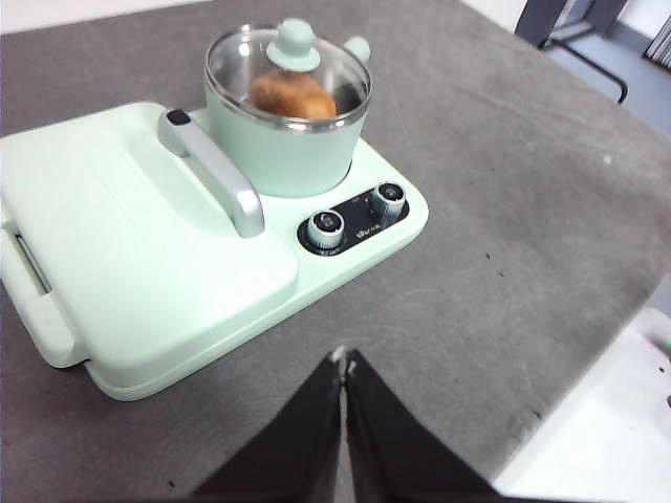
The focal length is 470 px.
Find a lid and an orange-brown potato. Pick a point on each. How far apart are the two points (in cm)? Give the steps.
Lid: at (250, 51), depth ≈ 47.1 cm
Orange-brown potato: at (280, 91), depth ≈ 44.9 cm
Gap across the image ≈ 5.7 cm
Depth gap = 47.1 - 44.9 = 2.2 cm
Total distance = √(gap across the image² + depth gap²) = √(5.7² + 2.2²) = 6.1 cm
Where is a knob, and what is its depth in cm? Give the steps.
Position in the image: (325, 224)
Opposite edges: (325, 211), (325, 248)
Apparent span = 248 - 211 = 37 px
True span ≈ 3.6 cm
Depth = focal length · true span / apparent span = 470 · 3.6 / 37 = 45.7 cm
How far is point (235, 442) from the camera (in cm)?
37.3
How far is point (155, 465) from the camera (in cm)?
35.3
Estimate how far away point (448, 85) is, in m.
0.783
